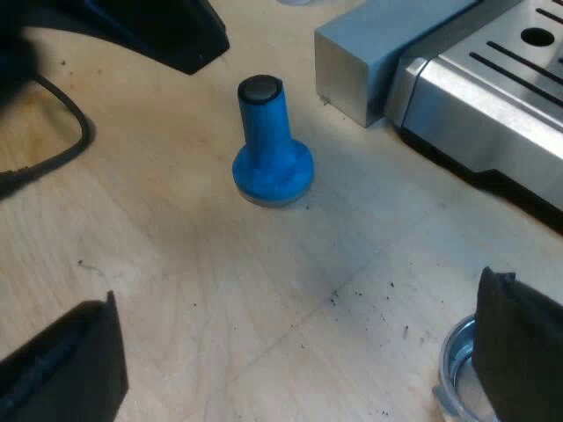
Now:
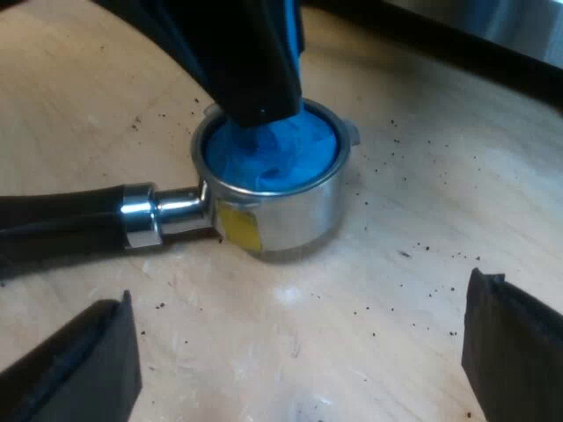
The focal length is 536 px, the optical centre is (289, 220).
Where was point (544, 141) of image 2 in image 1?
out of view
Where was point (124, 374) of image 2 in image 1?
on the gripper
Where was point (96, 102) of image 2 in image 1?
[299, 265]
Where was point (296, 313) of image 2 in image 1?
out of view
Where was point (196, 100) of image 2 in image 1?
[392, 284]
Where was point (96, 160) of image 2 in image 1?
[296, 329]
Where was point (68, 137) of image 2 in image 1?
[272, 298]
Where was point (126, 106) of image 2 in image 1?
[326, 276]
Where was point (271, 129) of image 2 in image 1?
moved
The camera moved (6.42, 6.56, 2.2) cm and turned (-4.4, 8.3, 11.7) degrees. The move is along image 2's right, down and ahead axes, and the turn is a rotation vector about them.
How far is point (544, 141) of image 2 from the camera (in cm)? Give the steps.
In image 1: out of view, so can't triangulate
Depth ~ 25.0 cm
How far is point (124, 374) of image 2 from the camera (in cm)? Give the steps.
In image 1: it moves with the camera, so can't triangulate
Depth ~ 10.0 cm
